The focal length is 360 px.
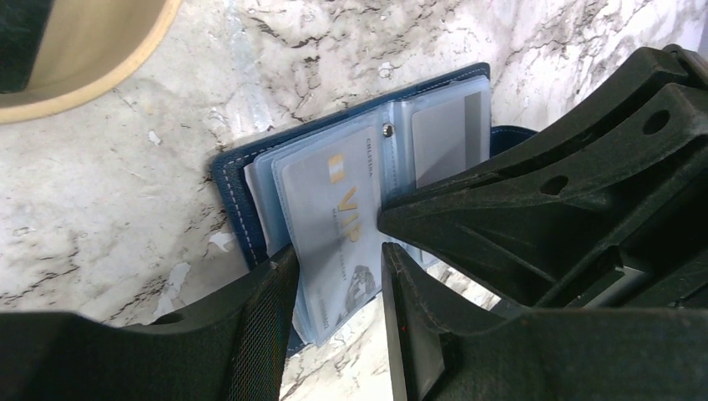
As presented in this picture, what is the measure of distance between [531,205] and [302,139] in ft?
0.293

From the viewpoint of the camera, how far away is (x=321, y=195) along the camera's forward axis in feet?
0.490

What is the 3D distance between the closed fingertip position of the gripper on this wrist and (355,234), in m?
0.021

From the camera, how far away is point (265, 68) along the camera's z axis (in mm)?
129

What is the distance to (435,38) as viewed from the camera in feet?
0.575

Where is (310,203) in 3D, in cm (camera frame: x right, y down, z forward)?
(-1.9, -0.1, 14.6)

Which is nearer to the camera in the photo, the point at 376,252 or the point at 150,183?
the point at 150,183

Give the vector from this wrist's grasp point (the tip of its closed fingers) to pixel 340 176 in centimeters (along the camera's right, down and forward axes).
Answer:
(0.0, -3.1, 0.5)

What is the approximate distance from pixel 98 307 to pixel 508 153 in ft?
0.535

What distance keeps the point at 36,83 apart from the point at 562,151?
0.535 ft

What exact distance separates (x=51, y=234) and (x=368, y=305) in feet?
0.480

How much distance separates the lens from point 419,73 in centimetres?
17.6

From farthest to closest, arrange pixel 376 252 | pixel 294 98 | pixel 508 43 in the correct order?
pixel 508 43 > pixel 376 252 > pixel 294 98

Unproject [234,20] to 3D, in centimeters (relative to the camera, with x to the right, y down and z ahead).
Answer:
(-4.0, -6.1, 11.8)

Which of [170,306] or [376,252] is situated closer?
[170,306]

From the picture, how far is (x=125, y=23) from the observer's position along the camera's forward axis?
3.63 inches

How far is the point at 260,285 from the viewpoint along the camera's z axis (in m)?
0.095

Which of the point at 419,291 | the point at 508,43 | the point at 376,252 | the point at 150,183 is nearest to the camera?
the point at 419,291

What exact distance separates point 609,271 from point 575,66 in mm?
210

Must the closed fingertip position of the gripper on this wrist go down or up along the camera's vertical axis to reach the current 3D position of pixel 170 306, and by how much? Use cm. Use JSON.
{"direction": "down", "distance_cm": 1.9}

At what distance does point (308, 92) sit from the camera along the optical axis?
14.2 centimetres

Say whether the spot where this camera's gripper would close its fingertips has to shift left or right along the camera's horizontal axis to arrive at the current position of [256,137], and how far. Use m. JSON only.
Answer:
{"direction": "left", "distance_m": 0.030}

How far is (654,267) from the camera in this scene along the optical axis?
0.399 feet

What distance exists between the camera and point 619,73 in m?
0.128

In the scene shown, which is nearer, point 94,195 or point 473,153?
point 94,195

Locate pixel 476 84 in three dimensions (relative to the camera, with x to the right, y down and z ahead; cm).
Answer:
(6.2, -6.3, 18.9)

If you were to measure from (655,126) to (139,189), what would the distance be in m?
0.160
